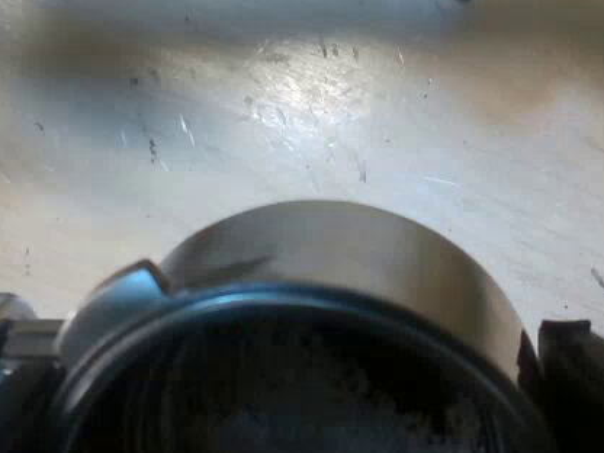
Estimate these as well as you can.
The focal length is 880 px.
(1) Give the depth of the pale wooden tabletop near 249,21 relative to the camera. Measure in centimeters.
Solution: 26 cm
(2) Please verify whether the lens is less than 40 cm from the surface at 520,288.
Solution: yes
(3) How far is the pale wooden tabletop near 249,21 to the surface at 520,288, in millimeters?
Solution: 112 mm
